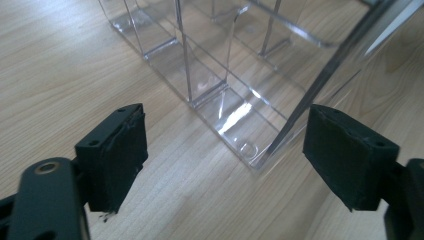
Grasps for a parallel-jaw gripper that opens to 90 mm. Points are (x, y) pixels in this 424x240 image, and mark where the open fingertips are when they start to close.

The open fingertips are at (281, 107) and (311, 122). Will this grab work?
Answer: No

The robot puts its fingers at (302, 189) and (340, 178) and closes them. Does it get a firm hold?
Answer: No

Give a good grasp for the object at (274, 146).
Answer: [[259, 135], [289, 156]]

